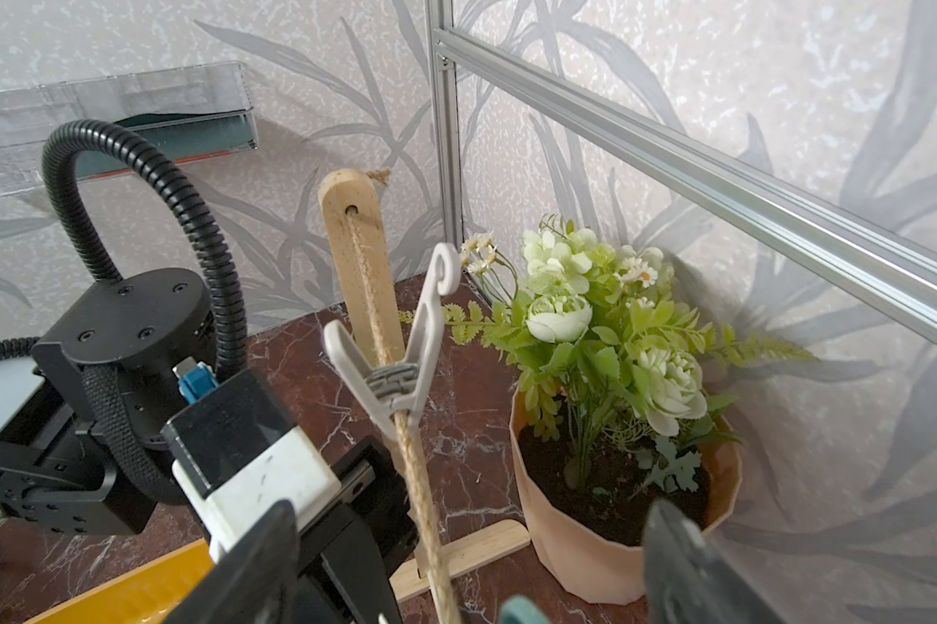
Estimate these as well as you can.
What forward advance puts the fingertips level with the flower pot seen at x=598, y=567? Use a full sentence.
The forward distance from the fingertips along the gripper's axis to the flower pot is 17.7 centimetres.
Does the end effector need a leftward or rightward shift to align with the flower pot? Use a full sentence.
Relative to the gripper, the flower pot is on the right.
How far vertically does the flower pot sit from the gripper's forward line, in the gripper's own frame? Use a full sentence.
On the wrist cam picture, the flower pot is away from where the fingers aim, vertically, by 30.6 centimetres down.
